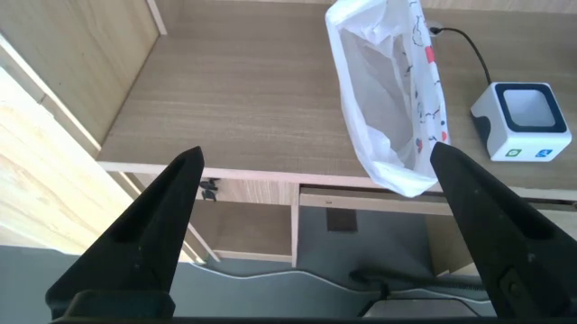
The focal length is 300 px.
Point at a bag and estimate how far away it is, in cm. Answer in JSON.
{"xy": [391, 90], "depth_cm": 51.5}
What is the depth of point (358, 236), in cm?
113.2
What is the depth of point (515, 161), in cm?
46.5
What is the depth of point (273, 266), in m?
1.07
